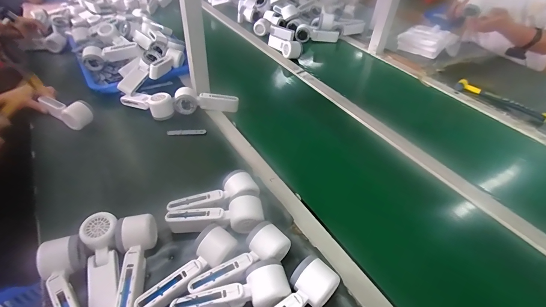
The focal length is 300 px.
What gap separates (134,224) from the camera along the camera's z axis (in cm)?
49.7

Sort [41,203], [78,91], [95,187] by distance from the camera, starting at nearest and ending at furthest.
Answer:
1. [41,203]
2. [95,187]
3. [78,91]

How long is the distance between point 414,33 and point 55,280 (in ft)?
4.094

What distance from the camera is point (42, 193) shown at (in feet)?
1.939

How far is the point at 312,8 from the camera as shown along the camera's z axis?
1.256 m

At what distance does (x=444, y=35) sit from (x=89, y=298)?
1296mm

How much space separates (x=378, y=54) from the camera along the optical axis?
3.721 feet

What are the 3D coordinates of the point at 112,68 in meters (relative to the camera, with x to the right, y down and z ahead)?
(-0.490, -0.259, 0.895)

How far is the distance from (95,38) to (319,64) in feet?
2.803

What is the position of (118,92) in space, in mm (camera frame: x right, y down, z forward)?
(-435, -170, 827)

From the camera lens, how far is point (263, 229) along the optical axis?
50.0cm

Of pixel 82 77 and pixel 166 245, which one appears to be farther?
pixel 82 77

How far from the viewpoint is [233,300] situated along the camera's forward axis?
0.427m

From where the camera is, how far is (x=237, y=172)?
0.578 m

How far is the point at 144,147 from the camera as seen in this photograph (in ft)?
2.613

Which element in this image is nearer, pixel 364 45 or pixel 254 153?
pixel 254 153

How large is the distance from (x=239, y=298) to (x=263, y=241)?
9.3 cm

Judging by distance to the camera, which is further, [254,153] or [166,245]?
[254,153]

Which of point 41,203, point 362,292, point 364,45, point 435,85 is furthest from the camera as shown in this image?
point 364,45

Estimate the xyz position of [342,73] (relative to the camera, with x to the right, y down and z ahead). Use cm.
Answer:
(30.3, -35.1, 133.5)

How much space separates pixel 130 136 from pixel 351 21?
99.7cm

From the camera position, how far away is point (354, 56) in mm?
1274

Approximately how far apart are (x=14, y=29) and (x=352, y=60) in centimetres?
121.0
